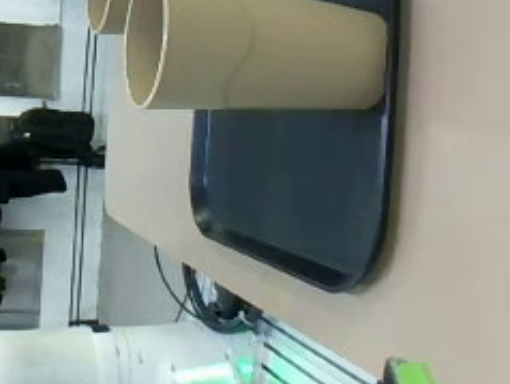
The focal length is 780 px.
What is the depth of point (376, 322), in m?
0.49
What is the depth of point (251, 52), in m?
0.44
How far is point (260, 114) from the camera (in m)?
0.67
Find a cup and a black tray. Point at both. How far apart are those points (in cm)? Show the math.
Cup: at (213, 43), depth ≈ 43.2 cm
Black tray: at (288, 183), depth ≈ 61.5 cm
Difference in the image plane ≈ 11.2 cm
Depth difference = 61.5 - 43.2 = 18.3 cm
Distance = √(difference in the image plane² + depth difference²) = √(11.2² + 18.3²) = 21.5 cm
